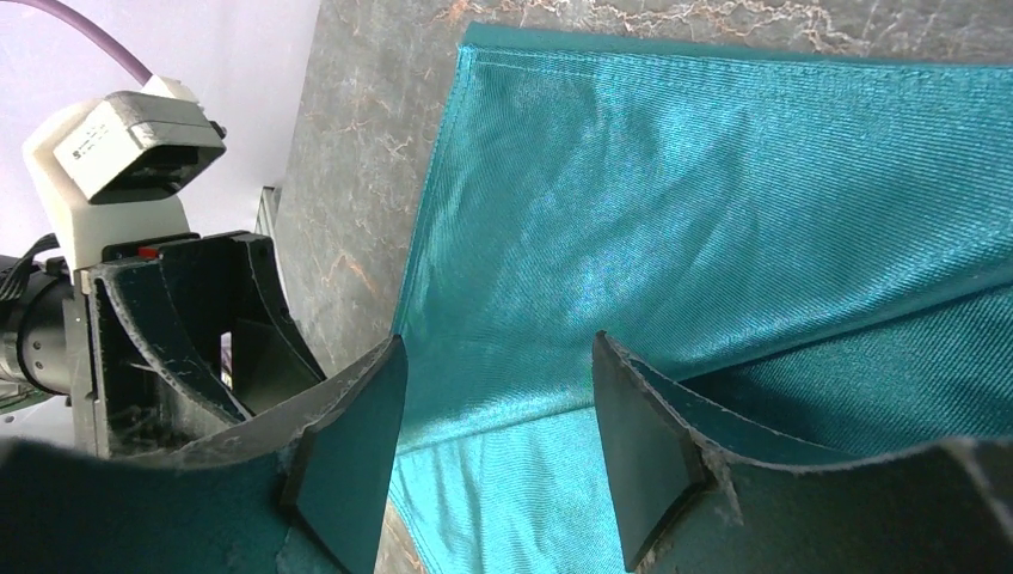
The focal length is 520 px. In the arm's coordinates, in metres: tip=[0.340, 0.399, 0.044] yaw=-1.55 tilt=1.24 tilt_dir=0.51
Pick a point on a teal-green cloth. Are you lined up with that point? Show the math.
Teal-green cloth: at (732, 203)
Going straight down, the gripper lands at: (582, 346)
Gap right in the picture ≈ 0.056 m
Gap up in the picture ≈ 0.036 m
Picture right, in the arm's axes = (cos(yaw), sin(yaw)) = (cos(-1.55), sin(-1.55)) = (0.021, -1.000)
Picture up, in the arm's axes = (-sin(yaw), cos(yaw)) = (1.000, 0.021)
Move = gap right * picture right + gap up * picture up = 0.056 * (0.021, -1.000) + 0.036 * (1.000, 0.021) = (0.037, -0.055) m
Goal = tip + move = (0.340, 0.399) + (0.037, -0.055) = (0.377, 0.344) m
Distance to move = sqrt(0.037^2 + (-0.055)^2) = 0.066 m
Lined up (within 0.02 m)? 0.066 >= 0.02, so no
